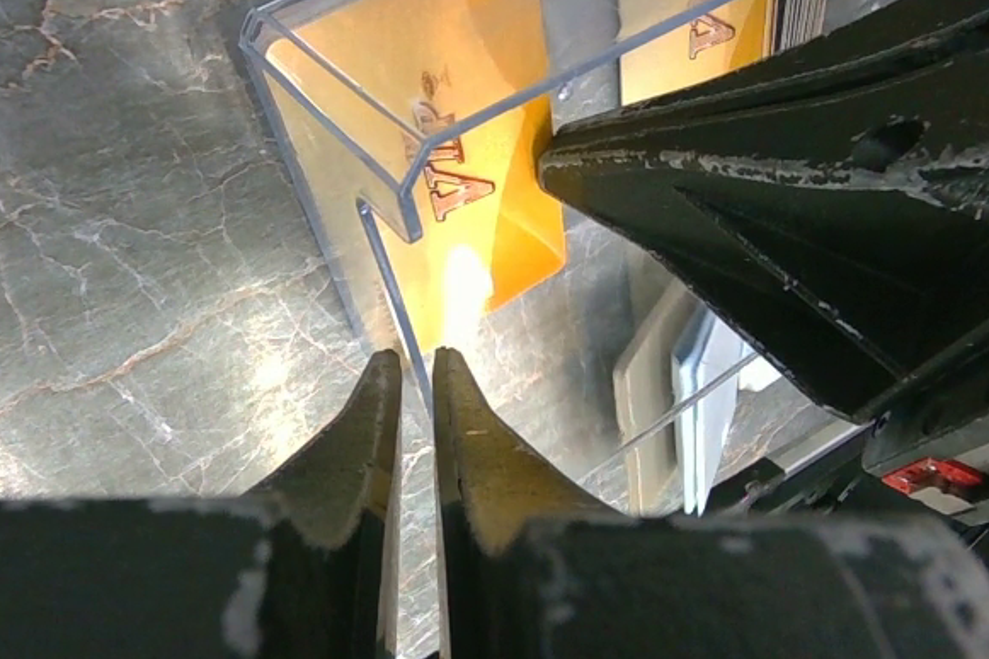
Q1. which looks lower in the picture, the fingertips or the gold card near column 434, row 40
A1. the fingertips

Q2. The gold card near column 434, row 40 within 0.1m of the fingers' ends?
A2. yes

